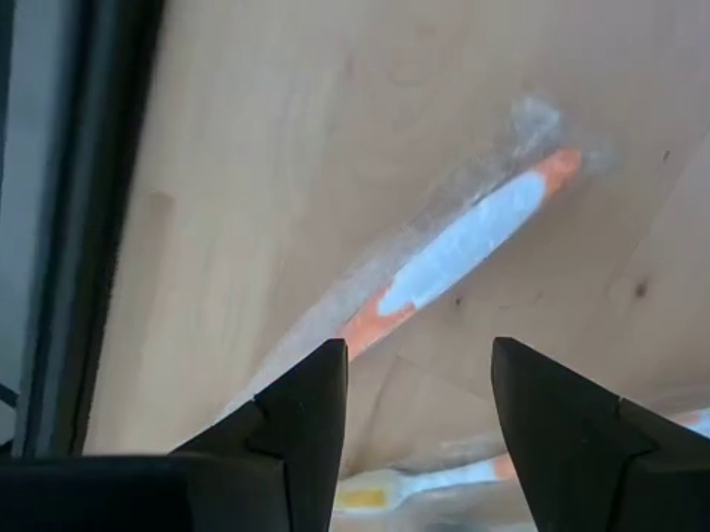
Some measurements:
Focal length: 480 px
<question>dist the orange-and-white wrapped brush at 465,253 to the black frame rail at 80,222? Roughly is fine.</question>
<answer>129 millimetres</answer>
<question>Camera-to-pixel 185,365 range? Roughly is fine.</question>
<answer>186 millimetres</answer>
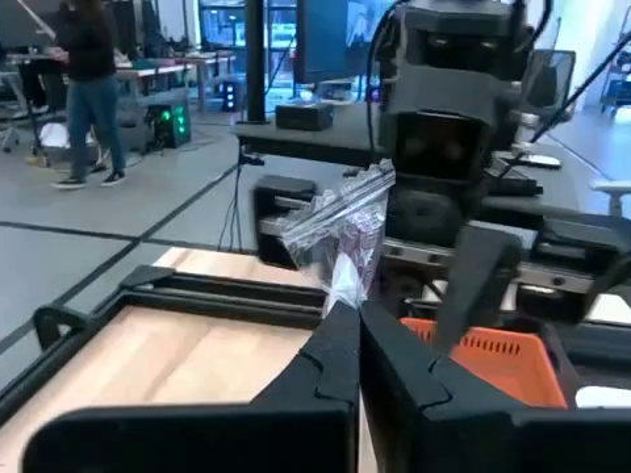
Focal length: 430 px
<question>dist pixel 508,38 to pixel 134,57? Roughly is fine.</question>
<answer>5234 millimetres</answer>
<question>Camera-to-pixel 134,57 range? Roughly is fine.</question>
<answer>4653 millimetres</answer>
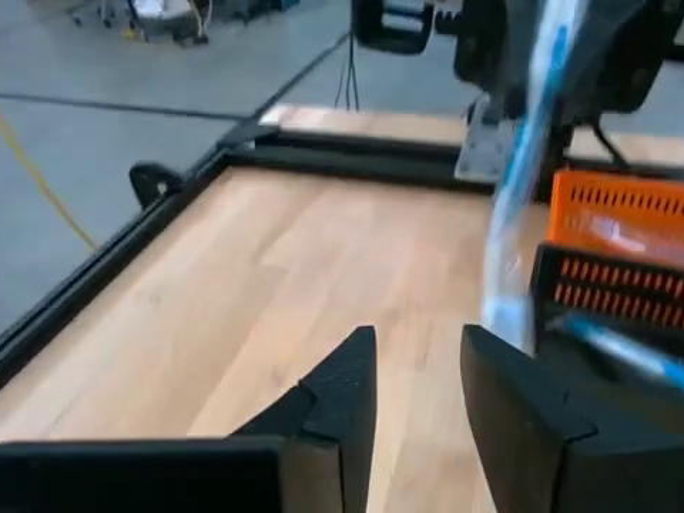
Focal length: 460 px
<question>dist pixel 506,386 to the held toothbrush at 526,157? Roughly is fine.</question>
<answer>82 millimetres</answer>
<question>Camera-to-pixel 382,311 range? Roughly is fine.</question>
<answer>374 millimetres</answer>
